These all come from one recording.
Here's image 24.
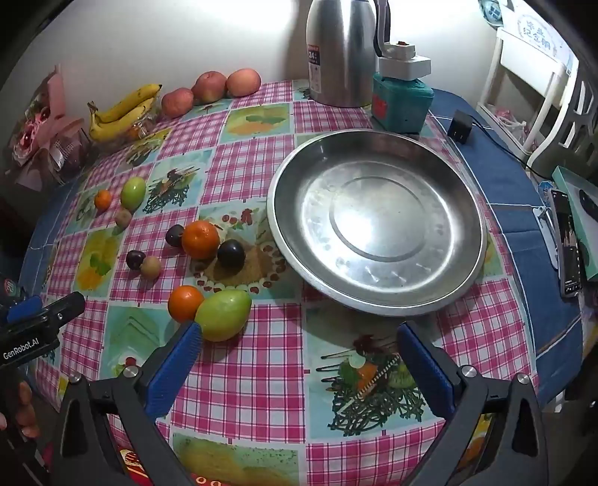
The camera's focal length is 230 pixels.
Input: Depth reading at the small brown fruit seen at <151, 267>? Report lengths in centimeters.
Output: ~21.0 cm
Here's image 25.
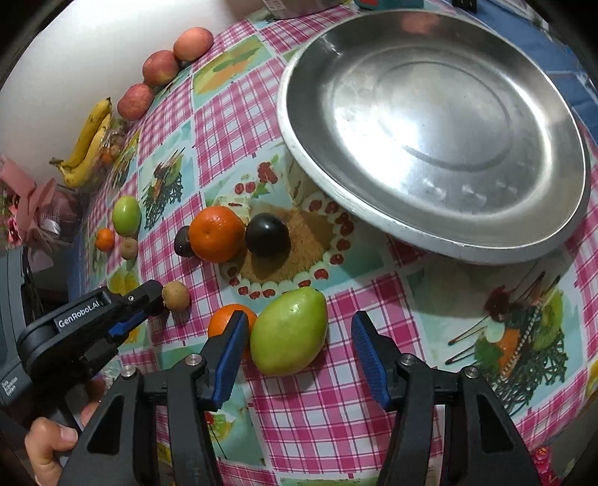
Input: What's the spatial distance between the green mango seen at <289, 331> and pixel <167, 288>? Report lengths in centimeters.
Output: ~11.7 cm
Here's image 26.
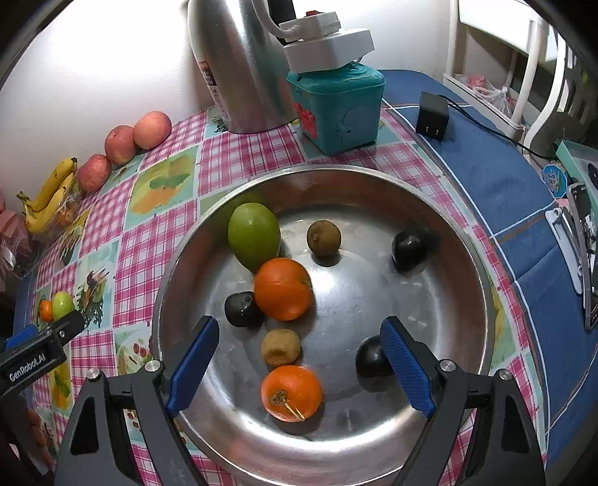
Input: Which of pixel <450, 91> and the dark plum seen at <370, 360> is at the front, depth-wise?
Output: the dark plum seen at <370, 360>
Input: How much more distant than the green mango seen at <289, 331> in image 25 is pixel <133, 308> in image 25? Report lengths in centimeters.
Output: ~3.5 cm
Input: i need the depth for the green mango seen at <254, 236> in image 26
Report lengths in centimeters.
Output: ~15.6 cm
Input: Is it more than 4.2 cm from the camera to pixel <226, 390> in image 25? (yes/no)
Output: yes
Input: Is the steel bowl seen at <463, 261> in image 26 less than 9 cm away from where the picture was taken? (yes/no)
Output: no
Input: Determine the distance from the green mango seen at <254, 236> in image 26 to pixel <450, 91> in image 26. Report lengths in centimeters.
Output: ~46.1 cm
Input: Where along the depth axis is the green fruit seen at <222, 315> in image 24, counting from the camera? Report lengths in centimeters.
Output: ~17.0 cm
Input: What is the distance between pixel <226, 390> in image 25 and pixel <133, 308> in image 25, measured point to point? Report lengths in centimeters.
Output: ~12.8 cm
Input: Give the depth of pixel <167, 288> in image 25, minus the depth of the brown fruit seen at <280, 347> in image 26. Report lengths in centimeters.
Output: 3.5 cm
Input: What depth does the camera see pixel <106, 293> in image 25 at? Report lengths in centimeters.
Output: ~10.5 cm
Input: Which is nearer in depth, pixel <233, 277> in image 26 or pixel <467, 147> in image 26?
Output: pixel <233, 277> in image 26
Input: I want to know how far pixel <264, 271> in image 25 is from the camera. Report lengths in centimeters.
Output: ~15.5 cm
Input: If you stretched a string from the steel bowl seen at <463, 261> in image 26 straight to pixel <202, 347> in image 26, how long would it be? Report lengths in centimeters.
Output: ~16.4 cm
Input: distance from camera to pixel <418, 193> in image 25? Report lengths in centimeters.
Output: ~11.9 cm
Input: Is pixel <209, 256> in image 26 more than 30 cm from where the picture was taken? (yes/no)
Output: no
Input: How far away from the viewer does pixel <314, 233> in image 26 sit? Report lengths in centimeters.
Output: ~16.1 cm
